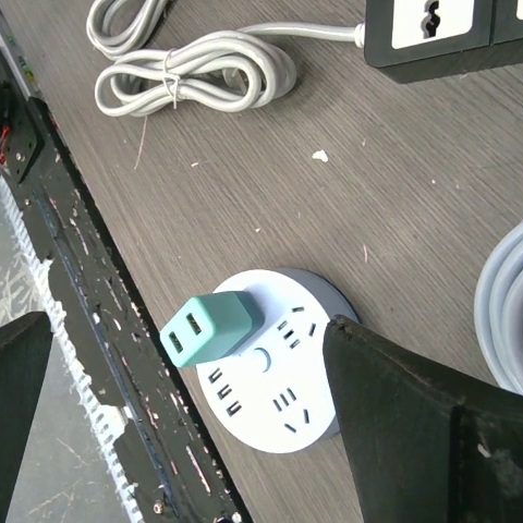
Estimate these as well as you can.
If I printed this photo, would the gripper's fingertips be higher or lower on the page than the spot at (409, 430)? higher
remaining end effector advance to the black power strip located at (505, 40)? 10.8 centimetres
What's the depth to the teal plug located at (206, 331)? 24.6 centimetres
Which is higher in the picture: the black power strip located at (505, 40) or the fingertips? the black power strip located at (505, 40)
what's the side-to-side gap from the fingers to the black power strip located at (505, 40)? 13.0 centimetres to the right
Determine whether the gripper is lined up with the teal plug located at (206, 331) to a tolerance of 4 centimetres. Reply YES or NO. NO
